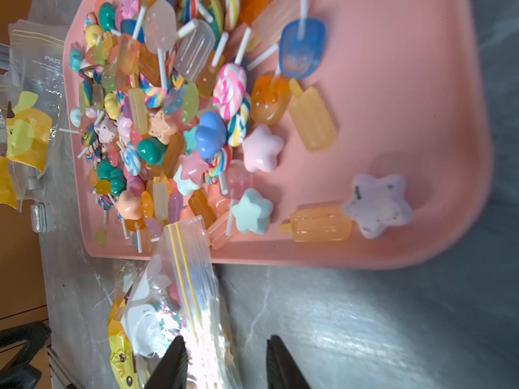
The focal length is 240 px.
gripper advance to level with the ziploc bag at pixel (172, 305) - 5.0 centimetres
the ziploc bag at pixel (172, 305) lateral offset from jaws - 3.5 centimetres left
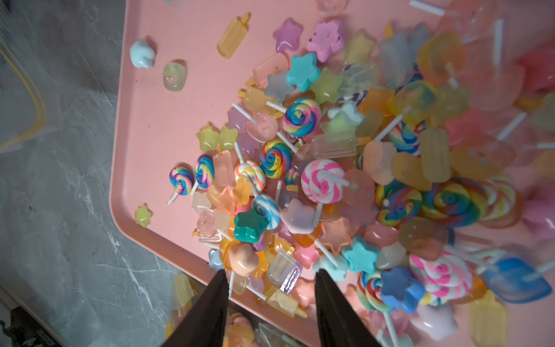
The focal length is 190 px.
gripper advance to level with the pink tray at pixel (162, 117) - 13.1 centimetres
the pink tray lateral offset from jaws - 10.9 centimetres left
